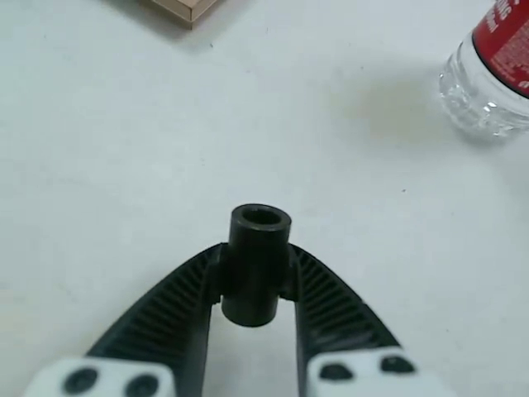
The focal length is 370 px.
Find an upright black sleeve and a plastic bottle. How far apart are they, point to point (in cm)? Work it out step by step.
Upright black sleeve: at (258, 268), depth ≈ 11.4 cm
Plastic bottle: at (489, 69), depth ≈ 21.1 cm
Gap in the image plane ≈ 15.8 cm
Depth gap = 21.1 − 11.4 = 9.7 cm
Distance = √(gap in the image plane² + depth gap²) = √(15.8² + 9.7²) = 18.5 cm
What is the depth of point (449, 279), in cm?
19.2
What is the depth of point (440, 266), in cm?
19.4
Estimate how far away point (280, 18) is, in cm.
24.9
